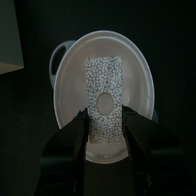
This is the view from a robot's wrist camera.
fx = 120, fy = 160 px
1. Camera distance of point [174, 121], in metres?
0.169
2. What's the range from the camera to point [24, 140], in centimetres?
19.2
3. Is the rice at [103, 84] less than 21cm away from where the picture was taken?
Yes
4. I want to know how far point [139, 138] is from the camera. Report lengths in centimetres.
8.7
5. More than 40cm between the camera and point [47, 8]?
No
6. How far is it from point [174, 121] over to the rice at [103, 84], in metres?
0.119
